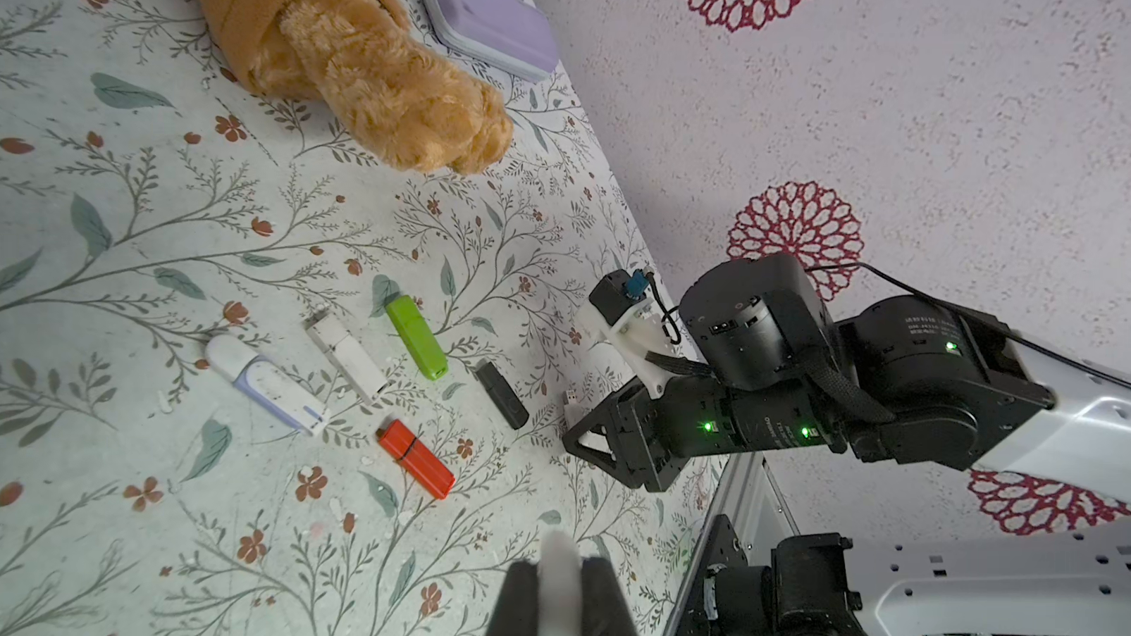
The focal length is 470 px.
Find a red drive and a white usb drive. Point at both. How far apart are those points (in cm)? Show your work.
Red drive: at (399, 441), depth ~ 30.0 cm
White usb drive: at (338, 344), depth ~ 29.1 cm
Gap in the image plane ~ 6.7 cm
Depth gap = 30.0 - 29.1 = 0.9 cm
Distance = sqrt(gap in the image plane**2 + depth gap**2) = sqrt(6.7**2 + 0.9**2) = 6.8 cm
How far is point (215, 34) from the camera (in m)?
0.27
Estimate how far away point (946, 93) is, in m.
0.56
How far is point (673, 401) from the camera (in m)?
0.34
